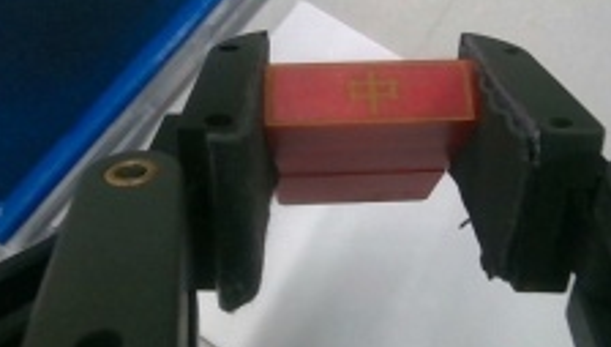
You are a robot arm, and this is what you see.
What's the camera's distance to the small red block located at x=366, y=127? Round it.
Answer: Around 3in.
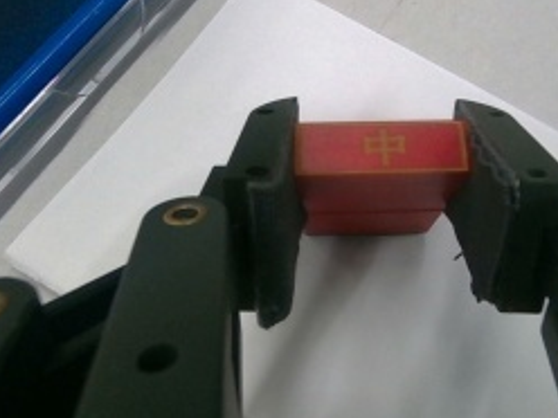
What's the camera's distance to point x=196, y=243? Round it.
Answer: Around 3in.
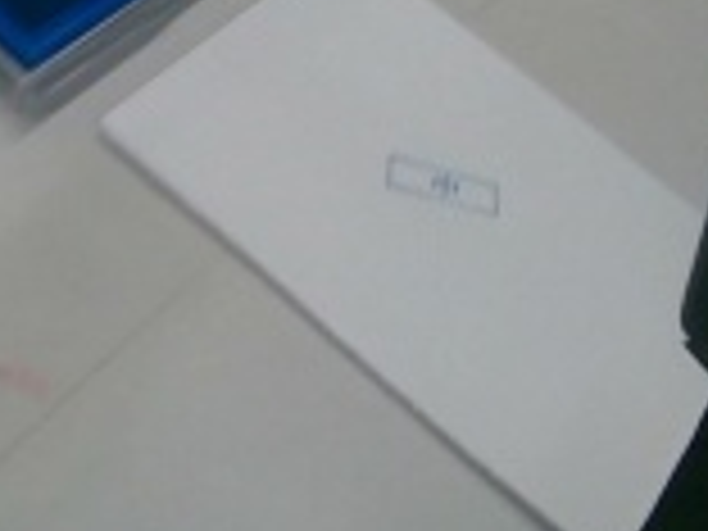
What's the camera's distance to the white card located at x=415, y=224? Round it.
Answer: Around 10in.
